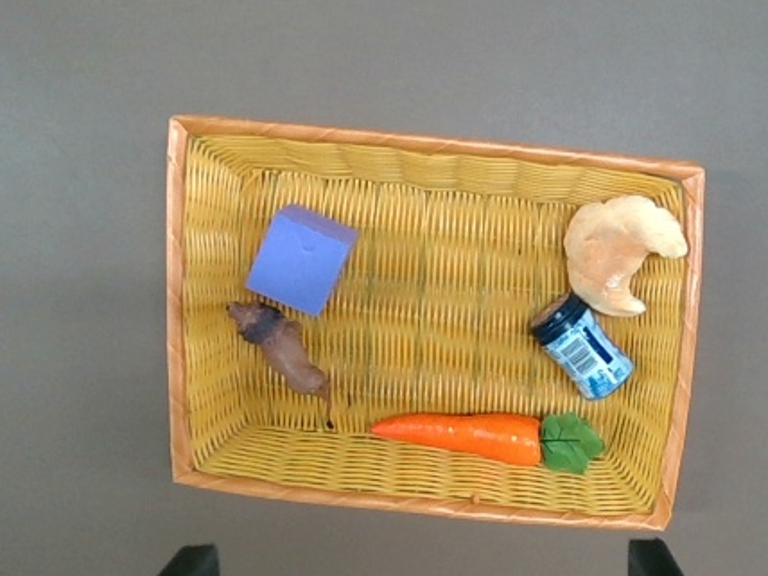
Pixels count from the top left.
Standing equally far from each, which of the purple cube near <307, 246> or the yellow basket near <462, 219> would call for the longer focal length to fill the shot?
the purple cube
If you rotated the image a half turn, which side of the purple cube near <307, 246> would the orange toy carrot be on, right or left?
left
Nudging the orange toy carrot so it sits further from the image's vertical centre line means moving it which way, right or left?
right
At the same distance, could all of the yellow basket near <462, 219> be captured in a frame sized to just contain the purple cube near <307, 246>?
no
